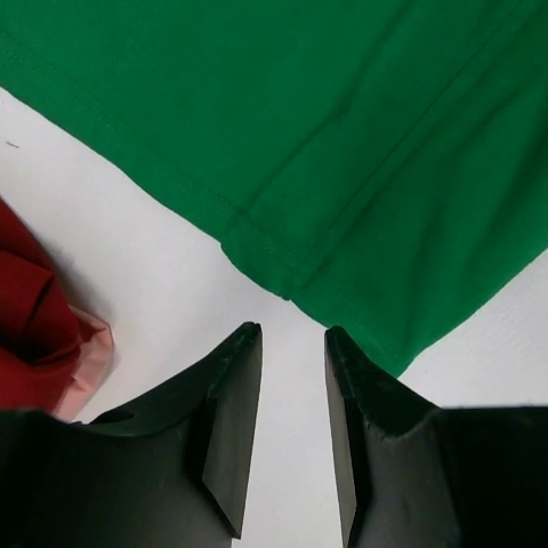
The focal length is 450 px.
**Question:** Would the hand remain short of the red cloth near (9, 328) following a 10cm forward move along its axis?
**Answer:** no

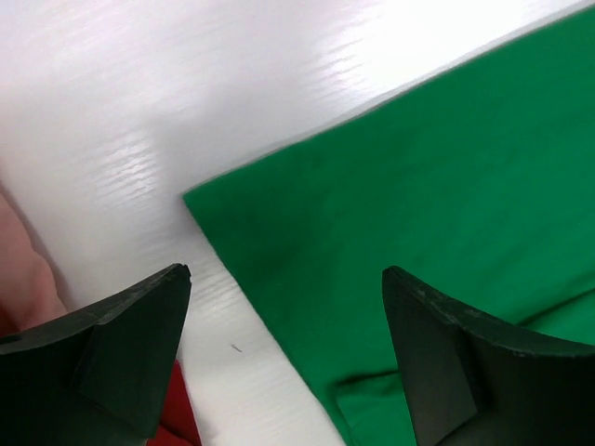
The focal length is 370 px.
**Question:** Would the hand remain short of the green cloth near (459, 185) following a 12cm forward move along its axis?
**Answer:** no

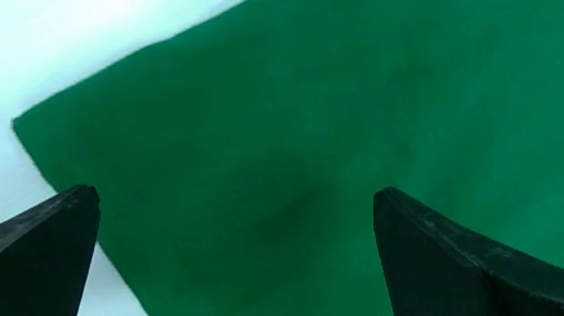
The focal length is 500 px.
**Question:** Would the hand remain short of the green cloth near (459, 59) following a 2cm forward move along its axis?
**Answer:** yes

